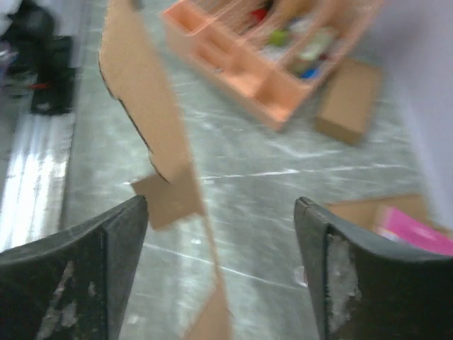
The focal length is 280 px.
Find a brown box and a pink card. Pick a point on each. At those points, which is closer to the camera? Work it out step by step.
Brown box: pixel (343, 117), depth ~ 55.8 cm
Pink card: pixel (398, 227), depth ~ 42.9 cm
Compare the depths: 42.9 < 55.8
Closer: pink card
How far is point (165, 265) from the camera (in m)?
0.467
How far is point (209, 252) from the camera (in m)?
0.482
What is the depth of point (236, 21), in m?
0.644
